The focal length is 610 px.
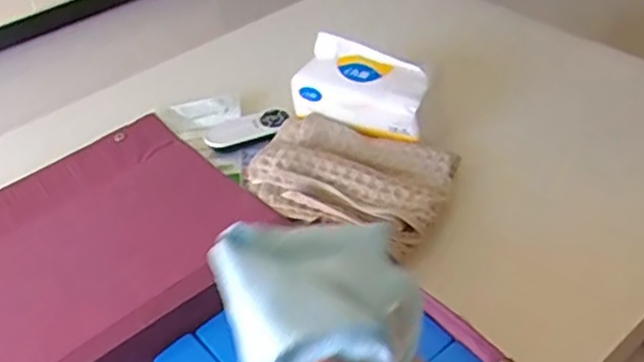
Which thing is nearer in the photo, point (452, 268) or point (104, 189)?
point (104, 189)

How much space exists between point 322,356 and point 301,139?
455 millimetres

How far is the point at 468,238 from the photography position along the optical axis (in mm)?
799

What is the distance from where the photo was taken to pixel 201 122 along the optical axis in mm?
800

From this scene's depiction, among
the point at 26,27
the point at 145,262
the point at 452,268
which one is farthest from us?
the point at 26,27

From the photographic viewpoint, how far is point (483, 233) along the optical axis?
0.785 meters

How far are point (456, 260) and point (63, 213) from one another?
0.514 metres

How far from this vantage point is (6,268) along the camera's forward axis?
60.8cm

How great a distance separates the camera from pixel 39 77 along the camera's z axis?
2.149 m

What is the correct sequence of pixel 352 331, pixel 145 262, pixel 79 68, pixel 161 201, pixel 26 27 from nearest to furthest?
pixel 352 331 → pixel 145 262 → pixel 161 201 → pixel 26 27 → pixel 79 68

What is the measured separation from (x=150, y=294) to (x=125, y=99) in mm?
622

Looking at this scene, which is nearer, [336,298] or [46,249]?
[336,298]

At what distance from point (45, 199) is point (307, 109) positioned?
327 millimetres

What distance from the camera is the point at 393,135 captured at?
2.383ft

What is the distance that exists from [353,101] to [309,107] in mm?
58

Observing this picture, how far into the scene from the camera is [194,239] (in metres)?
0.625

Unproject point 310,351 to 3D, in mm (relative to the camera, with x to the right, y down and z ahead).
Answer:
(-6, 85, 303)

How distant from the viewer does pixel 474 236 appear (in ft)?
2.604

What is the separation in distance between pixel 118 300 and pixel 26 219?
192 mm

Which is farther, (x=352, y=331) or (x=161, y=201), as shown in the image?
(x=161, y=201)

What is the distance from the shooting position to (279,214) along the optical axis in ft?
2.142

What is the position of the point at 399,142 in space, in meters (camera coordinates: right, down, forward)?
(0.091, -0.045, 0.712)

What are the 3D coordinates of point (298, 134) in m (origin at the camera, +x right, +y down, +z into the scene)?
(-0.029, -0.057, 0.738)
